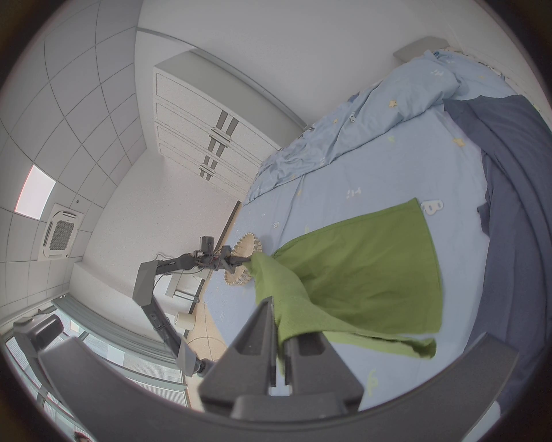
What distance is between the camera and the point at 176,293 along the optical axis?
2826mm

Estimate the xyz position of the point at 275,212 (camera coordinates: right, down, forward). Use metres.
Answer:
(0.004, -0.048, 0.797)

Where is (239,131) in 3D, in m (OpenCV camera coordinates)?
(-0.348, -0.868, 1.295)

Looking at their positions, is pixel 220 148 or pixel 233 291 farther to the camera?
pixel 220 148

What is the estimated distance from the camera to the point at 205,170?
2.13 m

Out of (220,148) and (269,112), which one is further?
(220,148)

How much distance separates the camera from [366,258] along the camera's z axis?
286 mm

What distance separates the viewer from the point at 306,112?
1376mm

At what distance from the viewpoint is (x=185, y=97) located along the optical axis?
40.11 inches

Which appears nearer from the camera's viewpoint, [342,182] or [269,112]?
[342,182]

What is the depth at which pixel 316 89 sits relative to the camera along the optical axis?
3.617 feet

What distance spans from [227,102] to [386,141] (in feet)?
4.30

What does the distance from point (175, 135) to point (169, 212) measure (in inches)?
81.65

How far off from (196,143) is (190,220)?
2163 mm

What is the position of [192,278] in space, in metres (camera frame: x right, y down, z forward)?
(-1.930, 1.323, 3.094)

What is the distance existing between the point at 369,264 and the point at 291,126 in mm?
1649

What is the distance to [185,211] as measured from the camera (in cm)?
319.7

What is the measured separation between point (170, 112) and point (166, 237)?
8.883 feet

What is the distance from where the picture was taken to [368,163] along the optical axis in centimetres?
42.0

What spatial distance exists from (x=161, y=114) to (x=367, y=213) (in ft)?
7.15

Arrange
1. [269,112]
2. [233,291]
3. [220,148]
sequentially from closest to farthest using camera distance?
[233,291]
[269,112]
[220,148]

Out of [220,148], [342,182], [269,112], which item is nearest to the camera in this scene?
[342,182]

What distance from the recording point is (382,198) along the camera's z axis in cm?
32.8
